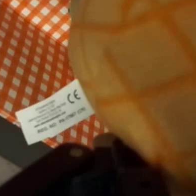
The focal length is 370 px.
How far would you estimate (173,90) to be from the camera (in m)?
0.11

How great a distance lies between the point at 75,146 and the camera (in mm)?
127

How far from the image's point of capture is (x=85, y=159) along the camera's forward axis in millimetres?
124

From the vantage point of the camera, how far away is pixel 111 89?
11.5 centimetres

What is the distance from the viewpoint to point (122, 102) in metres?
0.11

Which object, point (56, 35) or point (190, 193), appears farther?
point (56, 35)

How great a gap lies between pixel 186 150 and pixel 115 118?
2.3 centimetres

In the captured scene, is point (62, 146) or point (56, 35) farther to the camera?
point (56, 35)

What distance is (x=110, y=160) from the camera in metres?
0.12

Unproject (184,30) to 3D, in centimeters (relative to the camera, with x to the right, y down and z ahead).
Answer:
(2.5, -2.0, 10.9)

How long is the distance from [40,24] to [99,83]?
7.25 inches

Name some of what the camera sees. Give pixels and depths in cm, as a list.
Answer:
- pineapple (182, 49): 10.9 cm
- white tag (53, 113): 17.1 cm

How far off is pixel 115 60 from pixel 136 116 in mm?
18

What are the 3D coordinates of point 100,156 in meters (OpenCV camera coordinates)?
(0.001, 0.019, 0.124)

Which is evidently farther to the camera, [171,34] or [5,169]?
[5,169]

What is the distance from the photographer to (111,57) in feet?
0.37

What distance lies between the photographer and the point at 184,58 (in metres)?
0.11

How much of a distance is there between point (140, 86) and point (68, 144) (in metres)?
0.03
